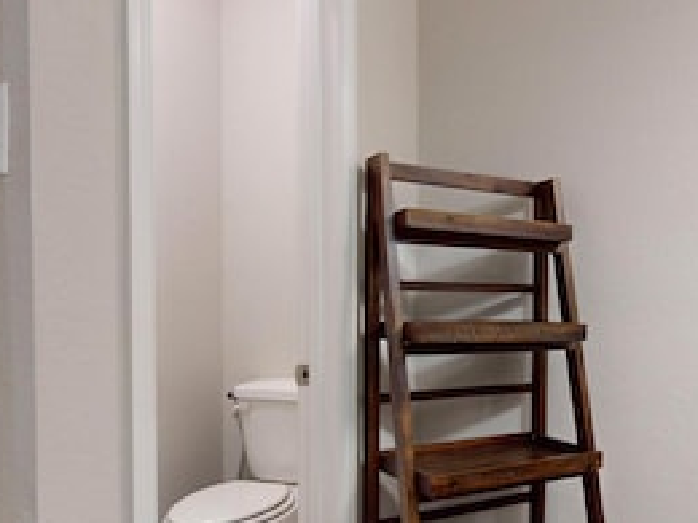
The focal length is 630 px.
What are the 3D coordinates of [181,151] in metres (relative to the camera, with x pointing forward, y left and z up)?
(2.60, 0.59, 0.40)

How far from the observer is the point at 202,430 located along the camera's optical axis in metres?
2.59

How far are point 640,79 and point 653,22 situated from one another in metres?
0.16

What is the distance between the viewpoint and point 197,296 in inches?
103

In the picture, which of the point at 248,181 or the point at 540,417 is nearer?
the point at 540,417

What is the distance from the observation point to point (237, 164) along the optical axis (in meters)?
2.73

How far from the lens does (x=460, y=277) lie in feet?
6.33

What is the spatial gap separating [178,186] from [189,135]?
21cm

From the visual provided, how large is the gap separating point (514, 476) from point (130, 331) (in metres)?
0.90

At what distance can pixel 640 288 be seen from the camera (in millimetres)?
1716

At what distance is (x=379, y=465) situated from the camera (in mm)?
1597

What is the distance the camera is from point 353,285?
1.66 metres

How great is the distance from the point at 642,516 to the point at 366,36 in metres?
1.56

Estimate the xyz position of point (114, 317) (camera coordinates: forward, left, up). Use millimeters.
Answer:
(959, 310, -84)

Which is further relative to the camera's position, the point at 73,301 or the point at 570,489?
the point at 570,489

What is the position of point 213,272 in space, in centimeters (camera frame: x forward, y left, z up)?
(269, 50, -6)

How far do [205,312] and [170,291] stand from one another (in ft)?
0.60

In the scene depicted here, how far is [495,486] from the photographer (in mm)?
1374

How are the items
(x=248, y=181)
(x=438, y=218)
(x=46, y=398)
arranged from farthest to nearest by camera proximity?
(x=248, y=181) → (x=438, y=218) → (x=46, y=398)

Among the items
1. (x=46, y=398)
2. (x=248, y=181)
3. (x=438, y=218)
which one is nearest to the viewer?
(x=46, y=398)

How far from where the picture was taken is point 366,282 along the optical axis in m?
1.67

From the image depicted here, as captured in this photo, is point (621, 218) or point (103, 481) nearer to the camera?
point (103, 481)

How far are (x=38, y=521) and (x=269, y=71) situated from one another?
2.13 meters
